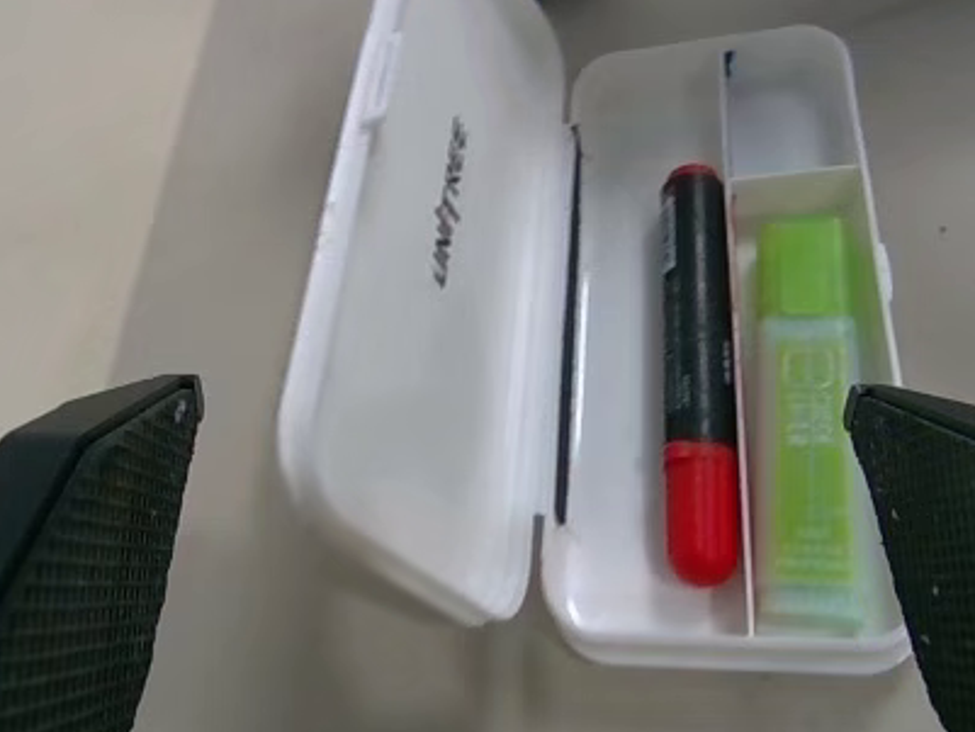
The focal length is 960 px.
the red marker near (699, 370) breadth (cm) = 1.7
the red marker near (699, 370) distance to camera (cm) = 24.2
